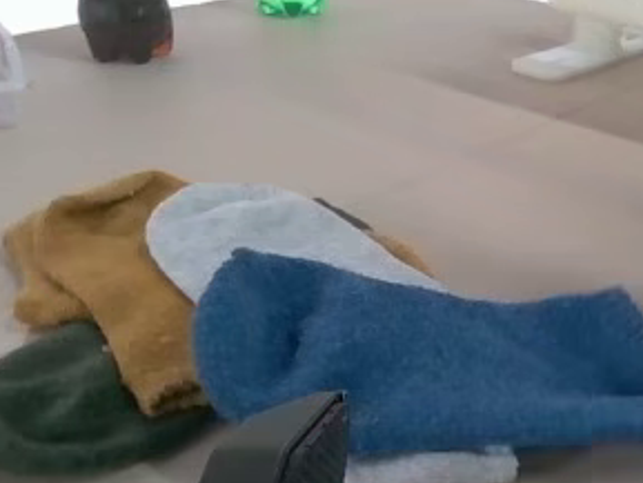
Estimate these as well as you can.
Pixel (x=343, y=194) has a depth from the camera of 17.2 inches.
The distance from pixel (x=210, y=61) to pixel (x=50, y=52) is 4.8 inches.
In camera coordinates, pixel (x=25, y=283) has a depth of 13.6 inches.
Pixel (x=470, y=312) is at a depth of 11.4 inches.
